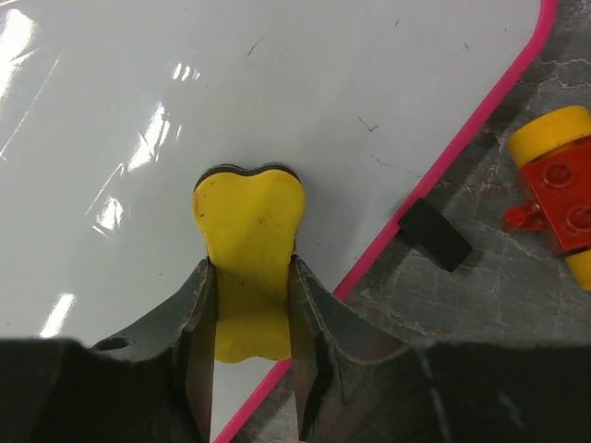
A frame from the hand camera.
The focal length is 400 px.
- Tell me the distance from the viewpoint to the yellow eraser at (248, 217).
a: 5 inches
b: 24 inches
c: 9 inches
d: 14 inches
- a
- Depth-wise, which is further back, the spot at (241, 98) or the spot at (181, 317)?
a: the spot at (181, 317)
b: the spot at (241, 98)
- b
- What is the depth value of the spot at (370, 137)?
a: 4 inches
b: 6 inches
- b
- What's the distance to the spot at (178, 101) from the camera position?
a: 9 inches
b: 5 inches
- b
- The spot at (102, 88) is how far from the camera?
a: 3 inches
b: 18 inches
c: 10 inches
d: 5 inches
- d
- Range to the spot at (459, 80)?
a: 6 inches
b: 3 inches
c: 19 inches
d: 11 inches
- a
- How far is the spot at (545, 58) from me, looking through this camera?
a: 12 inches
b: 2 inches
c: 7 inches
d: 4 inches
- c
